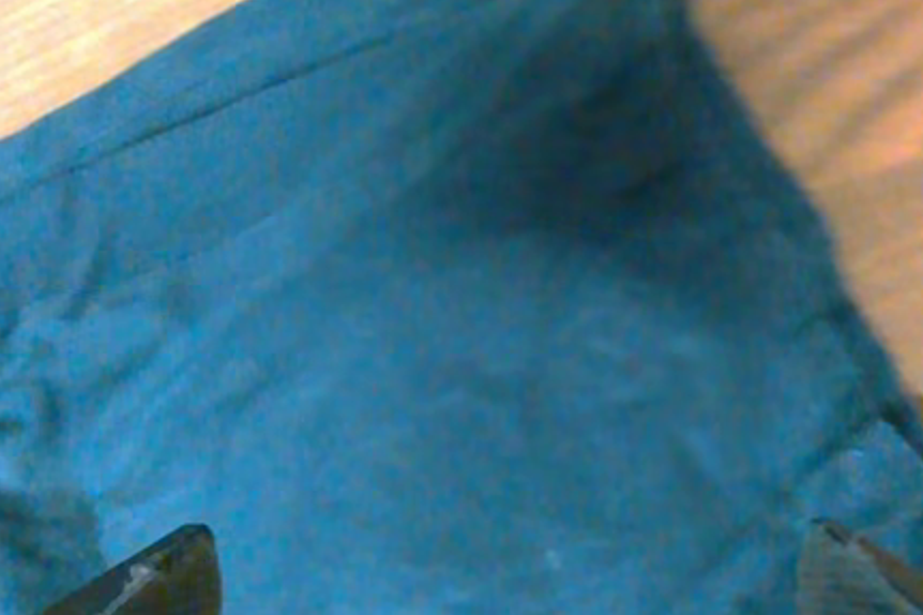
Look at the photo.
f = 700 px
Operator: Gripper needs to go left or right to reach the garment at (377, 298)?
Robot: I'd say left.
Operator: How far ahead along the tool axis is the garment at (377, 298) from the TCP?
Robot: 6.5 inches more.
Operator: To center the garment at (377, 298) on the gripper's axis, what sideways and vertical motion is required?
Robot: Move the gripper 1.9 inches to the left and 1.1 inches down.
